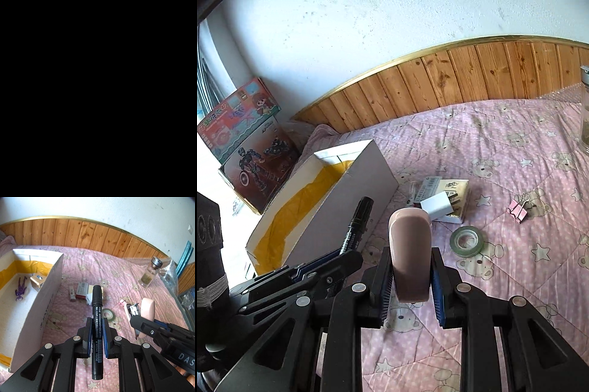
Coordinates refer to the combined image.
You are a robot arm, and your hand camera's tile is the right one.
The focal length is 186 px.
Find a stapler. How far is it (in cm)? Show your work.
Position in the image: (409, 253)
Opposite edges: (391, 256), (431, 254)
Size in pixels = sqrt((431 - 391)^2 + (256 - 254)^2) = 40 px
Actual size: about 2.2 cm
Distance = focal length * actual size / size in pixels = 186 * 2.2 / 40 = 10.2 cm
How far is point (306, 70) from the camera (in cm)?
58.0
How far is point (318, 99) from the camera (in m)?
0.706
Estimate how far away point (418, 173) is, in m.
0.401
